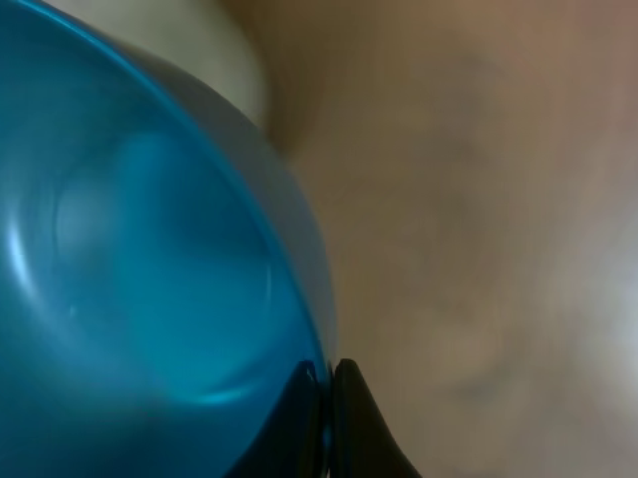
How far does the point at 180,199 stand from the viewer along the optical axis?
0.474 ft

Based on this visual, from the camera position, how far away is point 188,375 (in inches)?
6.04

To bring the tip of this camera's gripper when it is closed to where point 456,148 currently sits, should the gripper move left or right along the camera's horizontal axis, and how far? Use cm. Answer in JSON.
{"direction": "right", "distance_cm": 9.1}

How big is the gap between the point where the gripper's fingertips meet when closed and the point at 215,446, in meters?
0.069

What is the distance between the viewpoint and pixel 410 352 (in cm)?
31.9

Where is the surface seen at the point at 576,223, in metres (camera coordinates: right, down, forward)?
(0.156, -0.009, 0.259)

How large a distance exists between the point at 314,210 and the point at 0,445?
0.788 feet

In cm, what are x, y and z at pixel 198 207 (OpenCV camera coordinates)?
(-4.0, -1.0, 14.4)

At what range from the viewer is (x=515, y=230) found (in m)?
0.275

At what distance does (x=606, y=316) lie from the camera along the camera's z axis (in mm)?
258

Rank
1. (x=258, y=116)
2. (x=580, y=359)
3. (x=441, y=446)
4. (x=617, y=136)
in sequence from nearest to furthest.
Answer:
1. (x=617, y=136)
2. (x=580, y=359)
3. (x=441, y=446)
4. (x=258, y=116)

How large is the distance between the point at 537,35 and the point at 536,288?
0.510ft

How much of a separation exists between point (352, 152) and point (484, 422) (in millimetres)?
215

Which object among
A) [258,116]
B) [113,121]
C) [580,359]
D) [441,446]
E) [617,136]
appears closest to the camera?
[113,121]

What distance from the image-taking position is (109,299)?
0.156m

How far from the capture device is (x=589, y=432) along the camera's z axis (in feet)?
0.888

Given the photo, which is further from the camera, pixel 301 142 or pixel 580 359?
pixel 301 142

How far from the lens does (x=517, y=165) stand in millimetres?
269

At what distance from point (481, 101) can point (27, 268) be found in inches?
10.22

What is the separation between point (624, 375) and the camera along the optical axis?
0.258m

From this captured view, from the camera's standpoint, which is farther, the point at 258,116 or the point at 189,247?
the point at 258,116

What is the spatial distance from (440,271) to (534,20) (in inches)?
6.55

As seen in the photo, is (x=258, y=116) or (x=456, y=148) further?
(x=258, y=116)

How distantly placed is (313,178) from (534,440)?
241 mm

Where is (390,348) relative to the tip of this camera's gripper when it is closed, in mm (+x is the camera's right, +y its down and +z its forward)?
(53, 48, 232)

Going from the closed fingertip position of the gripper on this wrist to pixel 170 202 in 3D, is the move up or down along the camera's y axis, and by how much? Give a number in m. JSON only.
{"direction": "up", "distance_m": 0.047}

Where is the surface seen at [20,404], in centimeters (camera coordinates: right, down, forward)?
(-10.2, 5.7, 14.8)
